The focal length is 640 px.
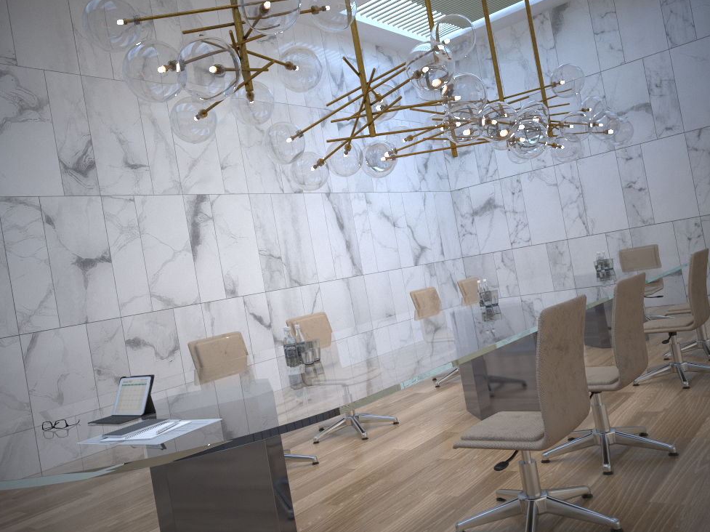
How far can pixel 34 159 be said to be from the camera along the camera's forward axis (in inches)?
239

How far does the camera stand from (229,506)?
2.71 metres

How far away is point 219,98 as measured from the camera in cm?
285

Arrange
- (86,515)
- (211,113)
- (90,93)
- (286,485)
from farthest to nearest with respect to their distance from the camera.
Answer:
(90,93) > (86,515) > (211,113) > (286,485)

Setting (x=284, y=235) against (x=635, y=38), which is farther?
(x=635, y=38)

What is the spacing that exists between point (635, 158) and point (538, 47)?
97.0 inches

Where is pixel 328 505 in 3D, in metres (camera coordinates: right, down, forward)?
(-0.15, 1.36, 3.66)

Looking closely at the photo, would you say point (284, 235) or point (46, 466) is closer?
point (46, 466)

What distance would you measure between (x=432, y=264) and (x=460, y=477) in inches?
297

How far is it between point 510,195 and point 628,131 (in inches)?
192

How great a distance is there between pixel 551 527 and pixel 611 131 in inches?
172

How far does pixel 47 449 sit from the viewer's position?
2.29 m

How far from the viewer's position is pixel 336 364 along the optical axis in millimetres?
3217

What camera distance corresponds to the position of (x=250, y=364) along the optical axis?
391 cm

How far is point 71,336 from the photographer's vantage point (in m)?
6.09

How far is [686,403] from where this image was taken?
174 inches

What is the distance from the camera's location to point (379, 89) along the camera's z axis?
478cm

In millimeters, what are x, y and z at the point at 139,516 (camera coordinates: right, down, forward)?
(-1356, 1573, 4054)

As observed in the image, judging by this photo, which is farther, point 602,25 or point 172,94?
point 602,25

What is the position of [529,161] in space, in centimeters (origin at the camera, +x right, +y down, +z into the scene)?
(297, -178, 1097)

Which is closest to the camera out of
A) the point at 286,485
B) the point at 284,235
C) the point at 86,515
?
the point at 286,485

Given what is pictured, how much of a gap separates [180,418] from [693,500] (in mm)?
2279

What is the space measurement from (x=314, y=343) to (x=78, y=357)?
3.61 metres
